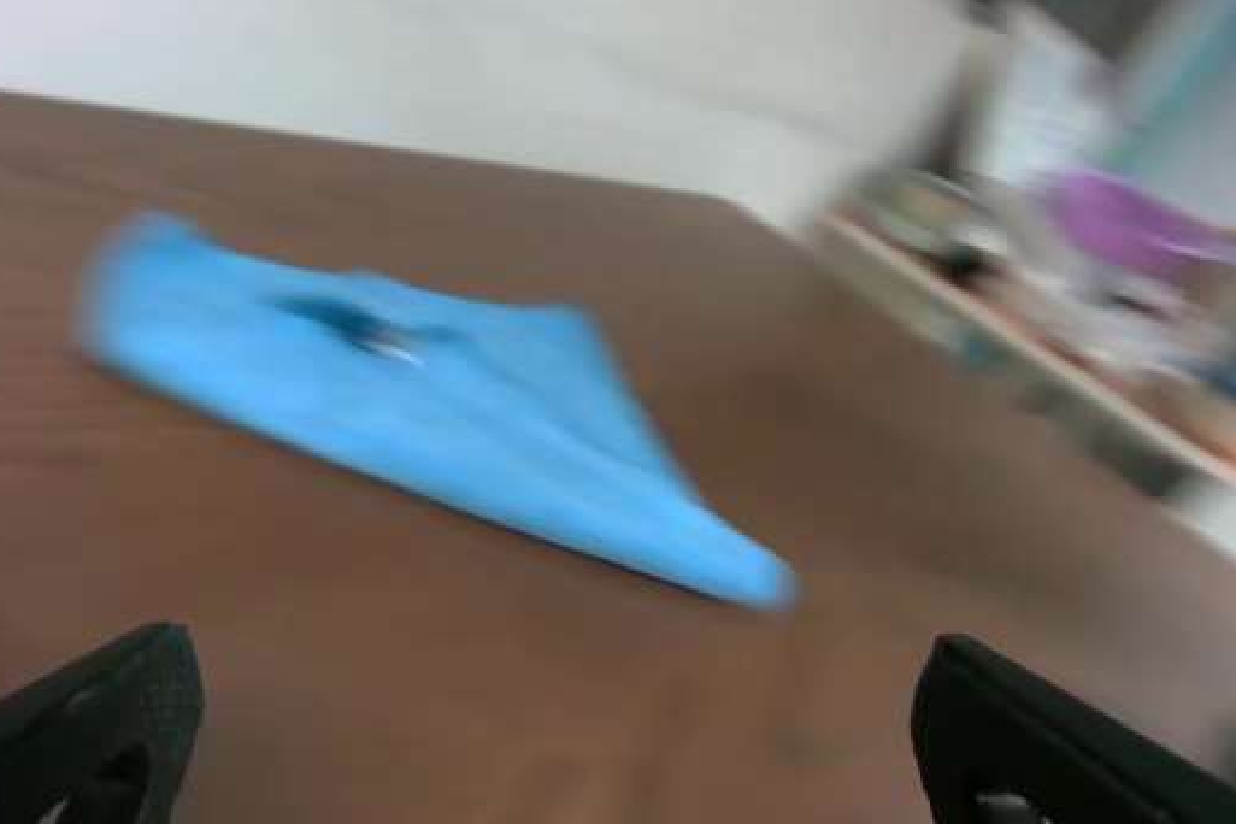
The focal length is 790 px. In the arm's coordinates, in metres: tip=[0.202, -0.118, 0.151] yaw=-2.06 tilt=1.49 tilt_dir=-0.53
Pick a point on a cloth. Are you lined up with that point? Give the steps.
Cloth: pixel (456, 393)
Where the gripper would land if lowered straight down: below the image
Gap right in the image: about 0.011 m
Gap up in the image: about 0.304 m
Image right, in the arm's axes = (cos(yaw), sin(yaw)) = (cos(-2.06), sin(-2.06)) = (-0.470, -0.883)
Image up, in the arm's axes = (-sin(yaw), cos(yaw)) = (0.883, -0.470)
Move = gap right * image right + gap up * image up = 0.011 * (-0.470, -0.883) + 0.304 * (0.883, -0.470) = (0.263, -0.153) m
New position = tip + move = (0.202, -0.118) + (0.263, -0.153) = (0.465, -0.271) m
Distance to move = sqrt(0.263^2 + (-0.153)^2) = 0.304 m
Lined up (within 0.02 m)? 0.304 >= 0.02, so no
